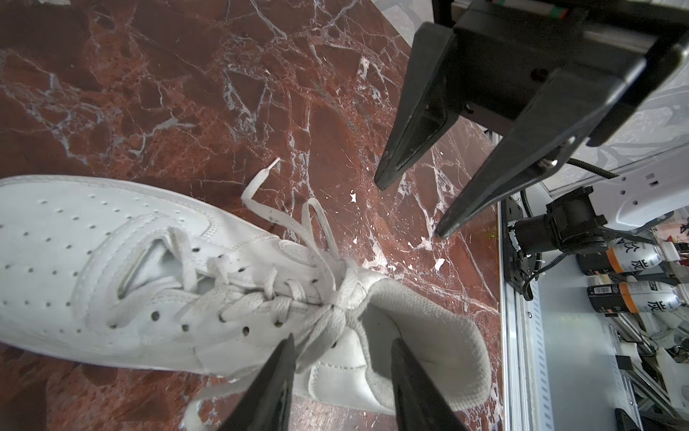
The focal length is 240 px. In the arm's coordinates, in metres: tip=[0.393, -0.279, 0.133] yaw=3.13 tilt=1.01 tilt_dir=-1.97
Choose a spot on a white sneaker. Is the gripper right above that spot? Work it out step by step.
White sneaker: pixel (142, 280)
Where the gripper would land: (321, 352)
Error right in the image ≈ -0.075 m
Error up in the image ≈ 0.028 m
Image right, in the arm's axes = (cos(yaw), sin(yaw)) = (cos(3.13), sin(3.13)) = (-1.000, 0.012)
Image up, in the arm's axes = (-sin(yaw), cos(yaw)) = (-0.012, -1.000)
Move = error right × image right + error up × image up = -0.075 × (-1.000, 0.012) + 0.028 × (-0.012, -1.000) = (0.075, -0.029) m
New position = tip + move = (0.393, -0.279) + (0.075, -0.029) = (0.468, -0.308) m
Length of the move = √(0.075² + (-0.029)²) = 0.080 m
Lined up (within 0.02 m)? 0.080 ≥ 0.02, so no
